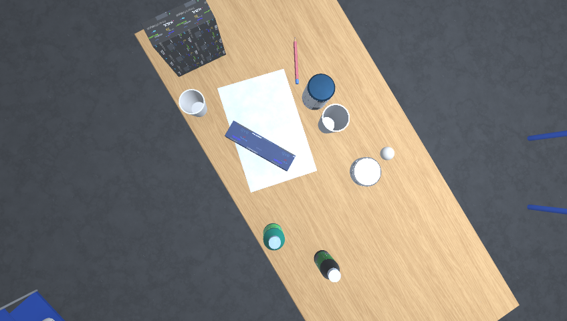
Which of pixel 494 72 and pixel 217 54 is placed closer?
pixel 217 54

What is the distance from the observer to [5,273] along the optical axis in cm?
137.3

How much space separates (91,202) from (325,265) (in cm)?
125.7

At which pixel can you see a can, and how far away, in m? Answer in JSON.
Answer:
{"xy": [318, 91], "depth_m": 0.749}

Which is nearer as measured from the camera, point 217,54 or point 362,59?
point 217,54

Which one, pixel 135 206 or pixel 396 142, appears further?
pixel 135 206

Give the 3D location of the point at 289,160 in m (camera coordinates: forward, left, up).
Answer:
(0.805, -0.016, 0.001)

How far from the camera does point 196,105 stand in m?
0.829

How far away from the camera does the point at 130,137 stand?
1.447 metres

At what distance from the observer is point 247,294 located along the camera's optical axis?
1.452 m

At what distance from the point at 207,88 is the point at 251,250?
91.5 centimetres

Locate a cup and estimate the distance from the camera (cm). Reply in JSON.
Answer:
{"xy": [192, 103], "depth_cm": 82.3}

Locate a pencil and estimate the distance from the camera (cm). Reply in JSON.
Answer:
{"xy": [295, 61], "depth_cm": 85.2}

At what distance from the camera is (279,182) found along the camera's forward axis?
2.750ft

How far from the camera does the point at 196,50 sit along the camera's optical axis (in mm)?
741

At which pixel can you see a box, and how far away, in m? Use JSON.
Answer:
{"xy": [186, 36], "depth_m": 0.660}

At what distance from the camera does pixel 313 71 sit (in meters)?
0.864

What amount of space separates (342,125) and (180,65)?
1.523 ft

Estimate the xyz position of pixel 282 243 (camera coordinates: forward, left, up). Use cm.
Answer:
(74.3, 0.3, -21.4)

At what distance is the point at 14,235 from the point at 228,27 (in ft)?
4.780

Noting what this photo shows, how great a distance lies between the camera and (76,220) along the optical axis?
1.409 meters
